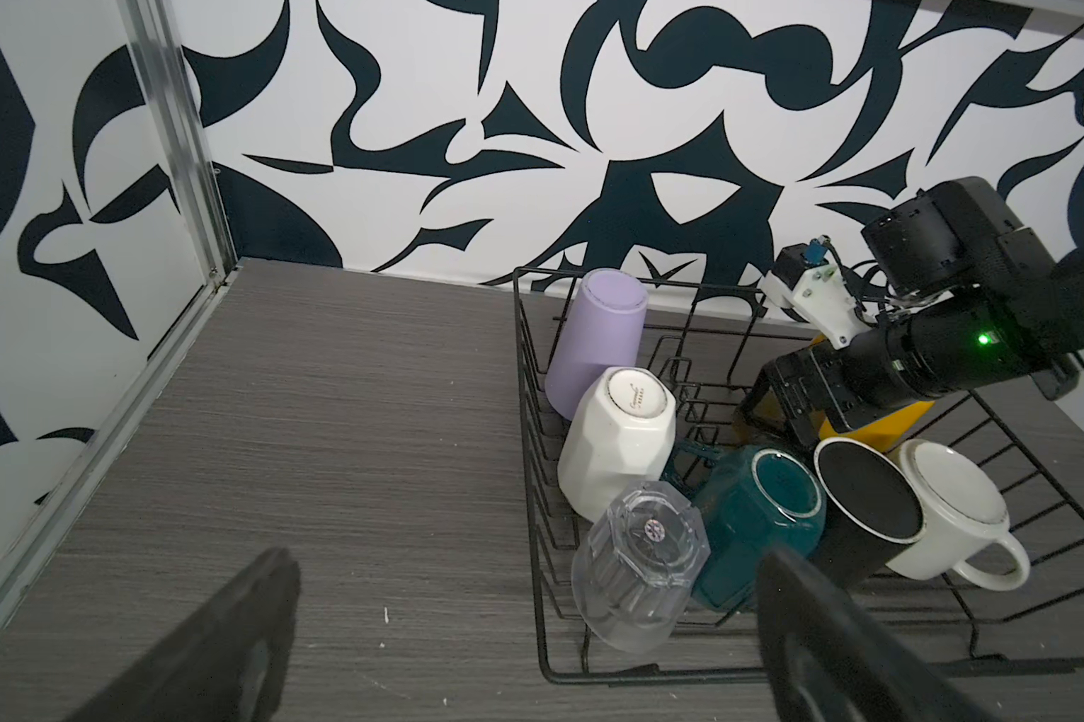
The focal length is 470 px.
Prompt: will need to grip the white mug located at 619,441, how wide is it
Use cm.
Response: Roughly 7.2 cm.

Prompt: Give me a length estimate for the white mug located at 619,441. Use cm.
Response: Roughly 12.4 cm.

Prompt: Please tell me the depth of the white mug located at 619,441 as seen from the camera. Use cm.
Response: Roughly 33.4 cm.

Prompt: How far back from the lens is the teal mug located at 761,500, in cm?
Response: Roughly 30.4 cm.

